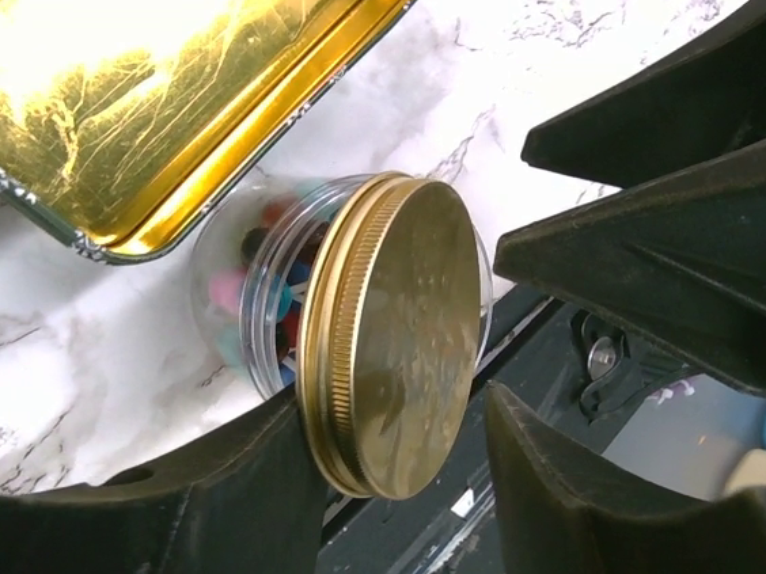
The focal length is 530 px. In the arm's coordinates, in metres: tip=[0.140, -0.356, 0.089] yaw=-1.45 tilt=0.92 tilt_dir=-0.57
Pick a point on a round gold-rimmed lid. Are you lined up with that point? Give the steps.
Round gold-rimmed lid: pixel (391, 311)
Going straight down, the gripper lands at: (401, 397)
Gap right in the image ≈ -0.014 m
Gap up in the image ≈ 0.028 m
Image right, in the arm's axes = (cos(yaw), sin(yaw)) = (cos(-1.45), sin(-1.45)) = (0.121, -0.993)
Image up, in the arm's axes = (-sin(yaw), cos(yaw)) = (0.993, 0.121)
Move = gap right × image right + gap up × image up = -0.014 × (0.121, -0.993) + 0.028 × (0.993, 0.121) = (0.026, 0.017) m
Target = tip + move = (0.140, -0.356) + (0.026, 0.017) = (0.166, -0.339) m
Length of the move = √(0.026² + 0.017²) = 0.031 m
Lined up (within 0.02 m)? 0.031 ≥ 0.02, so no
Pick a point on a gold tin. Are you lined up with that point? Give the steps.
Gold tin: pixel (132, 110)
Going straight down, the gripper lands at: (401, 397)
Gap right in the image ≈ -0.046 m
Gap up in the image ≈ 0.080 m
Image right, in the arm's axes = (cos(yaw), sin(yaw)) = (cos(-1.45), sin(-1.45)) = (0.121, -0.993)
Image up, in the arm's axes = (-sin(yaw), cos(yaw)) = (0.993, 0.121)
Move = gap right × image right + gap up × image up = -0.046 × (0.121, -0.993) + 0.080 × (0.993, 0.121) = (0.074, 0.055) m
Target = tip + move = (0.140, -0.356) + (0.074, 0.055) = (0.214, -0.301) m
Length of the move = √(0.074² + 0.055²) = 0.092 m
Lined up (within 0.02 m)? 0.092 ≥ 0.02, so no
